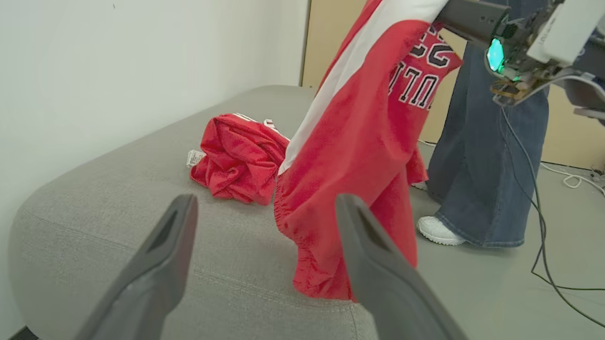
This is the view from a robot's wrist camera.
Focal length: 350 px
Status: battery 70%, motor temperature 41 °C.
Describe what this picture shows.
A robot arm holds up a red and white garment over a grey padded surface where another red cloth lies crumpled, while someone in jeans stands behind.
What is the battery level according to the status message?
The battery level is 70%.
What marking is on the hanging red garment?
White lettering and numbers with dark outlines
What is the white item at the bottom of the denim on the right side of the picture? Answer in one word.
Shoe
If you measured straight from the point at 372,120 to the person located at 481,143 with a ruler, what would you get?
76.4 cm
